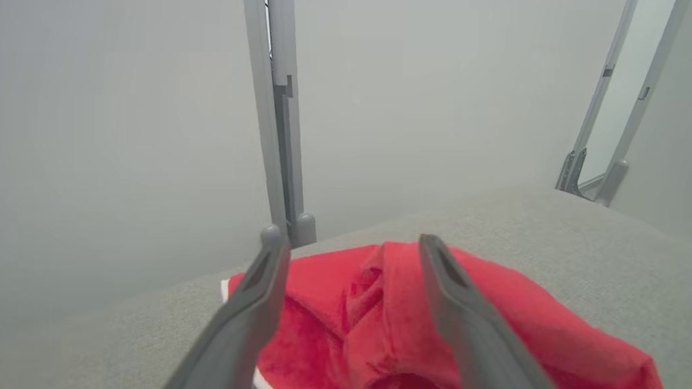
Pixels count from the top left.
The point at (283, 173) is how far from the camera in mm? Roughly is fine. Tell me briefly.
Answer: Approximately 625 millimetres.
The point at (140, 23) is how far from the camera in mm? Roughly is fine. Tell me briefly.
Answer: Approximately 420 millimetres.
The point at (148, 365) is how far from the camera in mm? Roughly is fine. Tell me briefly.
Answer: Approximately 218 millimetres.
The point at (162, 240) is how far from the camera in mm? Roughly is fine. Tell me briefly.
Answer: Approximately 536 millimetres.
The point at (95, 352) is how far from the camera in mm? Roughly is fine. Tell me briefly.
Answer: Approximately 230 millimetres.
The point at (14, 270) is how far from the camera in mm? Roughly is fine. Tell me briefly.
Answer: Approximately 439 millimetres.
